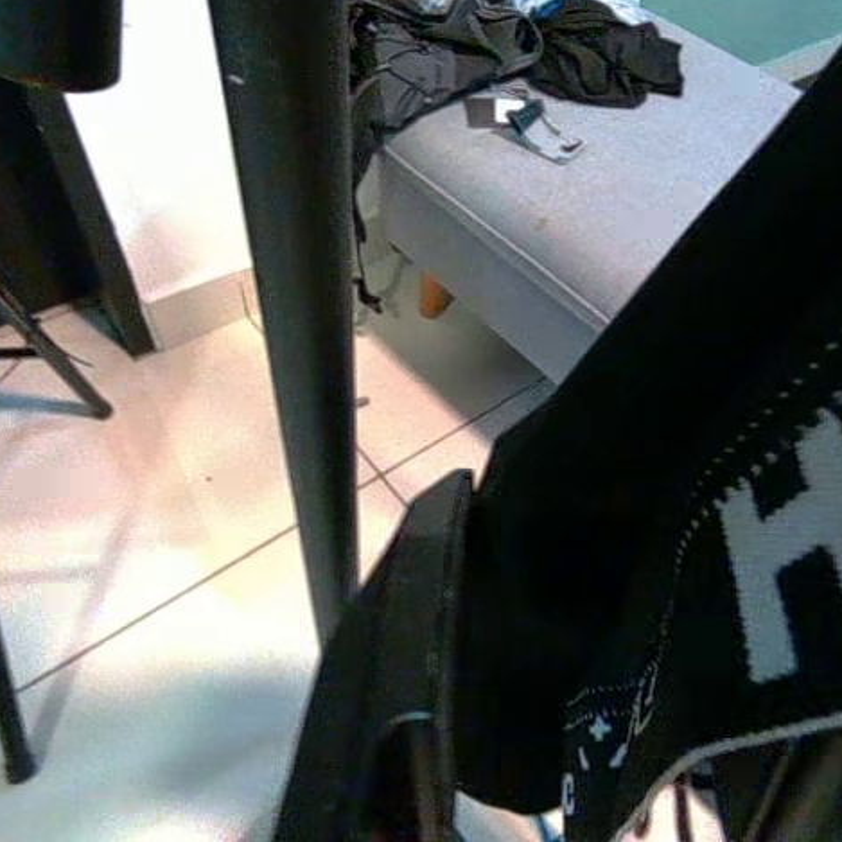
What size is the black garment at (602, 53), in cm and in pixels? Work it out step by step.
Physical size ≈ 15.8 cm
Edges: (545, 42), (678, 68)
Apparent size = √((678 − 545)² + (68 − 42)²) = 136 px
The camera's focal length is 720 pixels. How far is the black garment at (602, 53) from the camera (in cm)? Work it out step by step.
Distance from the camera = focal length × physical size / apparent size = 720 × 15.8 / 136 = 83.6 cm
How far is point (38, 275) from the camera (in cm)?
84.7
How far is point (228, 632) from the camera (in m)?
0.742
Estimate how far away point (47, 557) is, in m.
0.762
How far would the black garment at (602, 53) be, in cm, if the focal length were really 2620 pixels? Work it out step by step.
Distance from the camera = focal length × physical size / apparent size = 2620 × 15.8 / 136 = 304.4 cm
